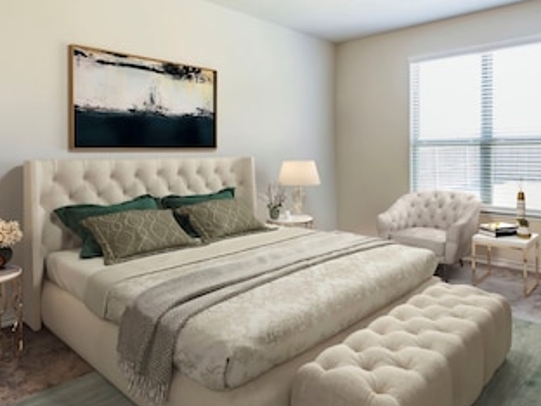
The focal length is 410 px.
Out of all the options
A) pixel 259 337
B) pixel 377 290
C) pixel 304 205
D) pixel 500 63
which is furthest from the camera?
pixel 304 205

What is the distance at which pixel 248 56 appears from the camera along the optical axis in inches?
180

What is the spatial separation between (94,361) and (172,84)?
95.5 inches

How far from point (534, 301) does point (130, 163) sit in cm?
367

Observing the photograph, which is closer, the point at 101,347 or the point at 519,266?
the point at 101,347

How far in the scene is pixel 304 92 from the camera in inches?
206

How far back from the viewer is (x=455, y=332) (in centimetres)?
195

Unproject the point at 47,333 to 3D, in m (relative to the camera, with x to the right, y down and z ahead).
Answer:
(-1.52, 0.88, 3.36)

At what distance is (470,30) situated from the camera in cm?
410

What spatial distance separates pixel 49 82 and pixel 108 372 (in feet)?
7.28

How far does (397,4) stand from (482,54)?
115 cm

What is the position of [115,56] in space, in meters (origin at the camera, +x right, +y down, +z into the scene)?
(-1.30, -1.30, 3.65)

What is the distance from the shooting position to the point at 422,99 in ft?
15.5

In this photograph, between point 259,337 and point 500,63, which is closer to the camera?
point 259,337

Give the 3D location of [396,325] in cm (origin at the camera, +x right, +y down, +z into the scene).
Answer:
(66, 60, 208)

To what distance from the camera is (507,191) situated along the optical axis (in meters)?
4.12

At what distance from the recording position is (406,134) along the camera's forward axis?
489cm

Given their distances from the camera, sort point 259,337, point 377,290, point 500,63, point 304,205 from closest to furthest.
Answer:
point 259,337 < point 377,290 < point 500,63 < point 304,205

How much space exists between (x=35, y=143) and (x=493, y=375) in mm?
3564

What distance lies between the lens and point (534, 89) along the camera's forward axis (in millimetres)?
3741

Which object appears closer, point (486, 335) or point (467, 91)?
point (486, 335)

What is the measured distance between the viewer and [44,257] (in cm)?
337

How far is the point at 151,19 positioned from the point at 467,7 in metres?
3.24
